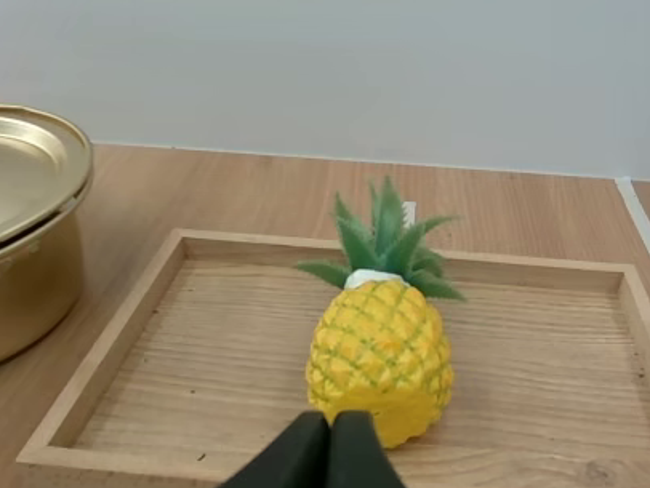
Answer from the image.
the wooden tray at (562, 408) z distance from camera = 27 cm.
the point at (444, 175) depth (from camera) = 47 cm.
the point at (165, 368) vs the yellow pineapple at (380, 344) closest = The yellow pineapple at (380, 344).
